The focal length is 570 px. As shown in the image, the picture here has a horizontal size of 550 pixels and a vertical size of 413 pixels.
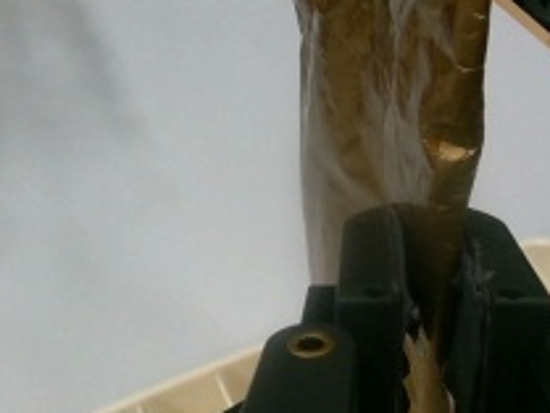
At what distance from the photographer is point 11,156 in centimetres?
35.0

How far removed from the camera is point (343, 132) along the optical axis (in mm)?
111

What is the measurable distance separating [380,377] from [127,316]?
0.220 metres

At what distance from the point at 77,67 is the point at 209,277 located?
0.195m

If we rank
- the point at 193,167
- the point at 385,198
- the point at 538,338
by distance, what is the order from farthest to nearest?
the point at 193,167 > the point at 385,198 > the point at 538,338

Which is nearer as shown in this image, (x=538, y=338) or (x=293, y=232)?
(x=538, y=338)

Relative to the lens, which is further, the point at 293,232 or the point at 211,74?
the point at 211,74

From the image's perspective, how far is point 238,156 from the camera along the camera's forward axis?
349mm

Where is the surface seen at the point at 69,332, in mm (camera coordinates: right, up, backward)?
(-92, -58, -274)

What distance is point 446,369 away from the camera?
8.7 centimetres

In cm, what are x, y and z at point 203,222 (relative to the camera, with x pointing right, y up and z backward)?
(-3.7, -0.9, -31.6)

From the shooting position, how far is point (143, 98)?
0.384 meters

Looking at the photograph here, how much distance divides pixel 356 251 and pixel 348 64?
3.2 centimetres

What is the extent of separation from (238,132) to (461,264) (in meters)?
0.287

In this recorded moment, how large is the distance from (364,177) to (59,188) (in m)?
0.261

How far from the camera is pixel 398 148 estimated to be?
86 mm

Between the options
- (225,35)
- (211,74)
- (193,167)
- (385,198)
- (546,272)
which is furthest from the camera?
(225,35)

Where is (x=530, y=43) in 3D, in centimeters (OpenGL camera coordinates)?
(20.0, 12.9, -42.9)

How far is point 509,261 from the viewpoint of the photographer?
82 millimetres

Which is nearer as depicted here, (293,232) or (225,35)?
(293,232)

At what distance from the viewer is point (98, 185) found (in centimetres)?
33.4

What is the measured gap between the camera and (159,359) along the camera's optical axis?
0.264 metres

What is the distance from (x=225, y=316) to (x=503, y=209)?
0.169 meters
